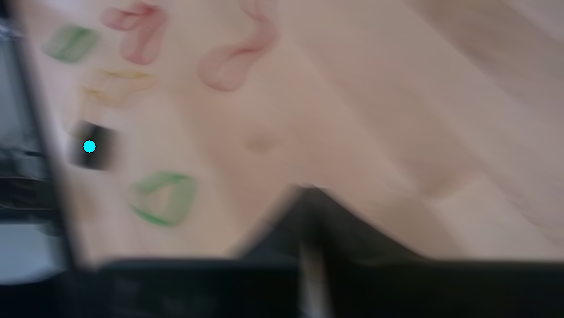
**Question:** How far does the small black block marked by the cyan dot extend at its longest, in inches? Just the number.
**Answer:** 2

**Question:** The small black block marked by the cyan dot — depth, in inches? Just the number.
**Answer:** 13

